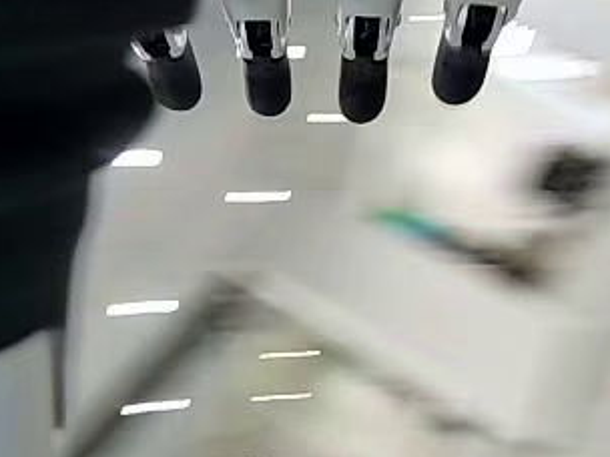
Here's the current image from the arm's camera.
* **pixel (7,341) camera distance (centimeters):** 7
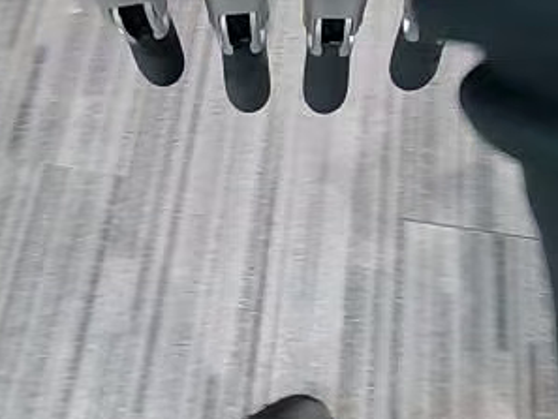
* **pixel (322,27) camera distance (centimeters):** 15
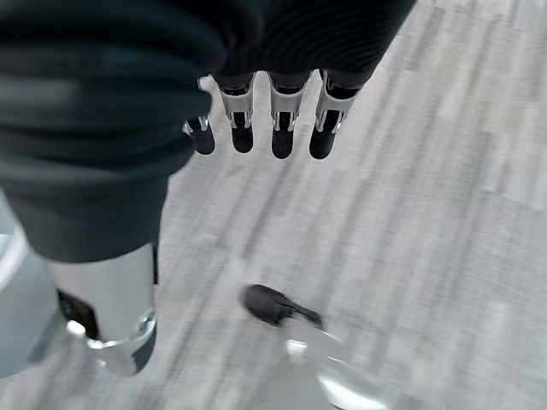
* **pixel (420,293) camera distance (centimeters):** 55
